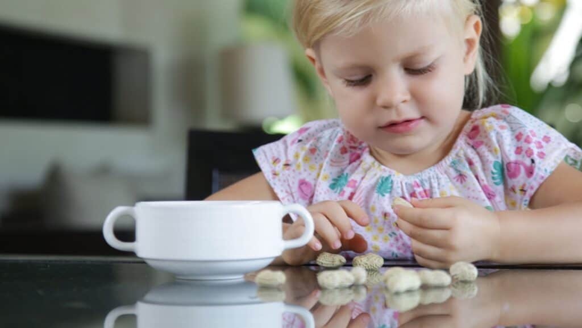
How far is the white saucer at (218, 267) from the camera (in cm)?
85.7
